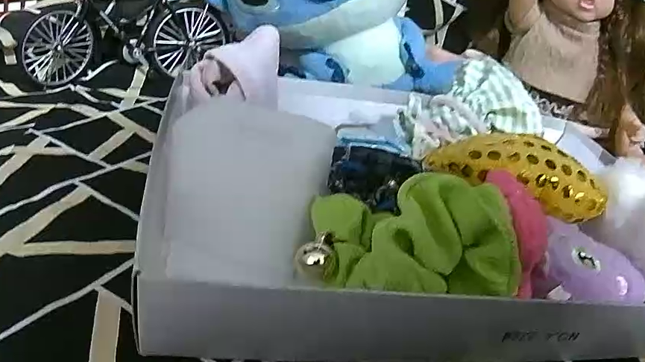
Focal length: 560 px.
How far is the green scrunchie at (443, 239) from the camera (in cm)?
19.1
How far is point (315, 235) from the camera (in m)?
0.215
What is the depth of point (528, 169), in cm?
22.5
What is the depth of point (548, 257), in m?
0.209
